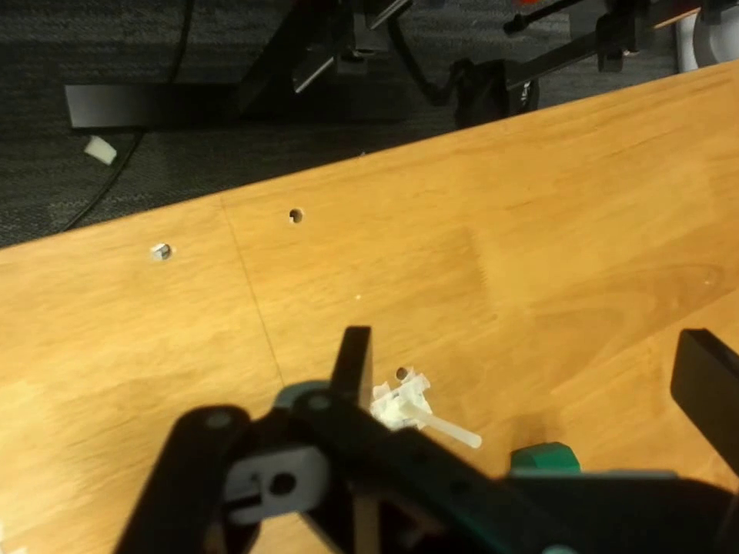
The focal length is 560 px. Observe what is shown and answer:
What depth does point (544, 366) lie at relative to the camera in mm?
445

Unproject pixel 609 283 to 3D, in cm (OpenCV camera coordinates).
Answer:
(20.5, 0.6, 46.7)

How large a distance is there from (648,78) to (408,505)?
1634mm

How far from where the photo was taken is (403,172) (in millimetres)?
387

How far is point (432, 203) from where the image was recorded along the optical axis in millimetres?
397

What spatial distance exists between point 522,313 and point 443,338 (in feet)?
0.24

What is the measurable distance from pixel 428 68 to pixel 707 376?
1.14 metres

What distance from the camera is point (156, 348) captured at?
0.34 metres

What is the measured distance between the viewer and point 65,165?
3.025 ft

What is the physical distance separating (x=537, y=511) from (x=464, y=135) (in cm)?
35.8

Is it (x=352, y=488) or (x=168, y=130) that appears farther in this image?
(x=168, y=130)

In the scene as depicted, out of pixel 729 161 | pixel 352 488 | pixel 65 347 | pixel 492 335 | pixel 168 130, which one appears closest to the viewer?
pixel 352 488

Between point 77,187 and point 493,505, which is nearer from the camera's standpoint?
point 493,505

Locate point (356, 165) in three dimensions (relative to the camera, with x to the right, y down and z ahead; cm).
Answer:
(-0.8, -7.3, 37.4)

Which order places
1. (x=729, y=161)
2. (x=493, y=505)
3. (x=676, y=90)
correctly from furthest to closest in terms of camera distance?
(x=729, y=161) > (x=676, y=90) > (x=493, y=505)

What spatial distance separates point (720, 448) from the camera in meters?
0.13

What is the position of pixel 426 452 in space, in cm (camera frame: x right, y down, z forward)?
(0.9, 2.9, 9.2)

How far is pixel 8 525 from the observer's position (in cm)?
31.2

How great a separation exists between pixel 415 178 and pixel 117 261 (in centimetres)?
19.3

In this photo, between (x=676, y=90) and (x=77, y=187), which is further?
(x=77, y=187)

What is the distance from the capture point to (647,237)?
1.585 ft

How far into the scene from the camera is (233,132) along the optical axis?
3.334 ft

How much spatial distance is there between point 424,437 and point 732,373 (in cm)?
8.1
